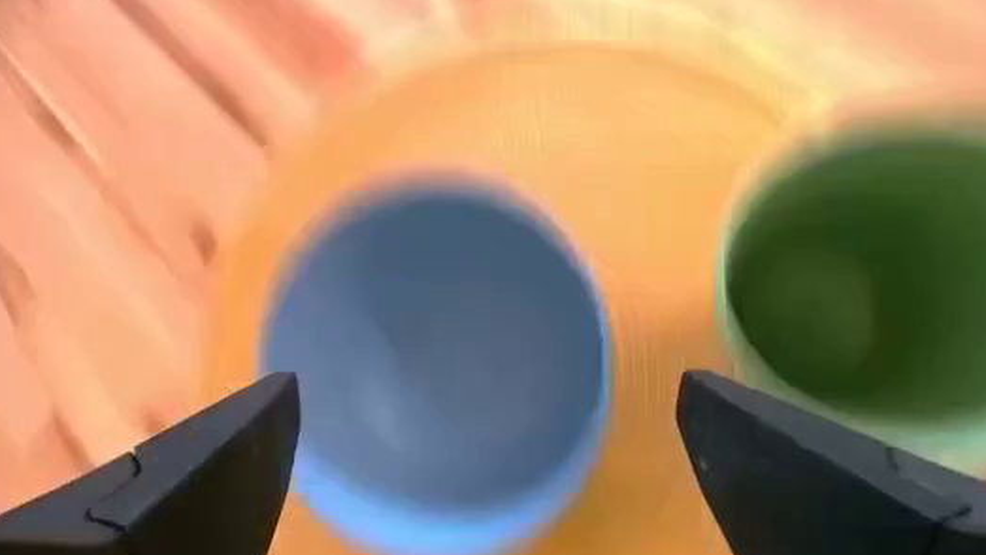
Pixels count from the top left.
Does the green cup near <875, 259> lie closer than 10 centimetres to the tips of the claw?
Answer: nope
